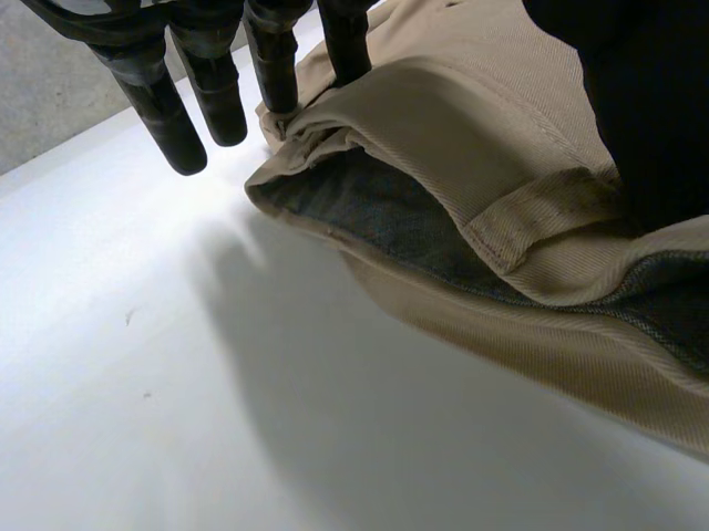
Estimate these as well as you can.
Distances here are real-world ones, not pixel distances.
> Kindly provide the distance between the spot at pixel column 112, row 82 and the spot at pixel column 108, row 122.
Approximately 2.4 inches.
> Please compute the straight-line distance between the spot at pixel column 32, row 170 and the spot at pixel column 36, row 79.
Approximately 4.9 inches.
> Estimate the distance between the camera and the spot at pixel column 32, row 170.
Approximately 19.6 inches.
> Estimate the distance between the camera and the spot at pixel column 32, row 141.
Approximately 21.7 inches.
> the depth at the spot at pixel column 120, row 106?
Approximately 23.0 inches.
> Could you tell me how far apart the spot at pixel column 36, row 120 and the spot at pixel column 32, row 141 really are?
Approximately 1.1 inches.
